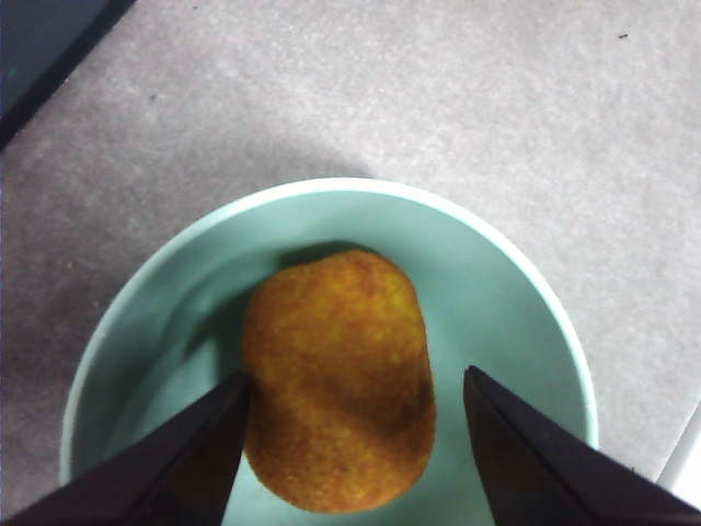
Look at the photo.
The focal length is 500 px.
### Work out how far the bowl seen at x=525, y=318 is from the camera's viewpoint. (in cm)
13.2 cm

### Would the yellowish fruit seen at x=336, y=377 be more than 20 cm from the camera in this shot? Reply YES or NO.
NO

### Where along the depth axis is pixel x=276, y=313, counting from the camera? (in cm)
12.5 cm

